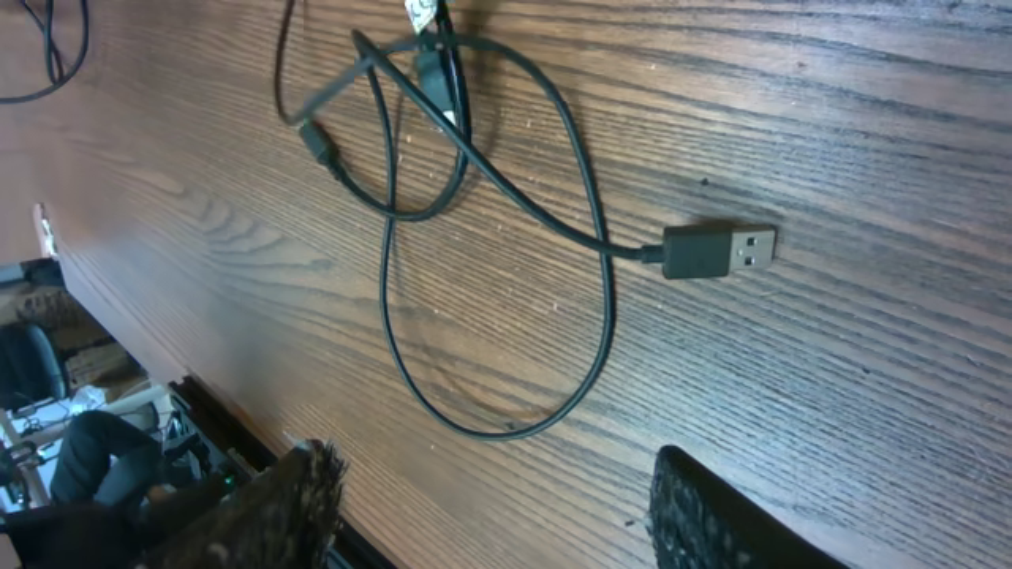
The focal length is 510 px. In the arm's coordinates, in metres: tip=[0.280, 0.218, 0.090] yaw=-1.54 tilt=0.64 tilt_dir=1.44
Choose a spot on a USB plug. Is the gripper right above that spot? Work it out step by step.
USB plug: pixel (720, 250)
Where the gripper would land: (681, 307)
Error right in the image ≈ 0.013 m
Error up in the image ≈ 0.025 m
Image right, in the arm's axes = (cos(yaw), sin(yaw)) = (cos(-1.54), sin(-1.54)) = (0.031, -1.000)
Image up, in the arm's axes = (-sin(yaw), cos(yaw)) = (1.000, 0.031)
Move = error right × image right + error up × image up = 0.013 × (0.031, -1.000) + 0.025 × (1.000, 0.031) = (0.025, -0.012) m
New position = tip + move = (0.280, 0.218) + (0.025, -0.012) = (0.305, 0.206) m
Length of the move = √(0.025² + (-0.012)²) = 0.028 m
Lined up (within 0.02 m)? 0.028 ≥ 0.02, so no
